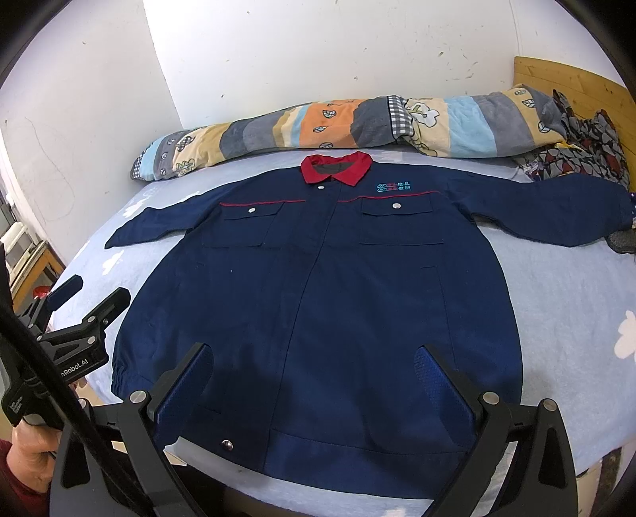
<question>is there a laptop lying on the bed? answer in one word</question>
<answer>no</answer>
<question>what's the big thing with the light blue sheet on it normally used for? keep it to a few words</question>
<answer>sleeping or resting on</answer>
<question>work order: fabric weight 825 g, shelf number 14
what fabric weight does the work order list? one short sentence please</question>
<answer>the fabric weight listed is 825 g.</answer>
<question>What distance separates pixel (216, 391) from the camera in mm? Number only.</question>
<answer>229</answer>
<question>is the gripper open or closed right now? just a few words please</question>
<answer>it's wide open</answer>
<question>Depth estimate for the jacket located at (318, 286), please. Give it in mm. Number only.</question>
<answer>305</answer>
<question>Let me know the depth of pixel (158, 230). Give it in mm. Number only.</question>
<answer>529</answer>
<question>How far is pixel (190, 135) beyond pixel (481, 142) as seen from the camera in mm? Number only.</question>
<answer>365</answer>
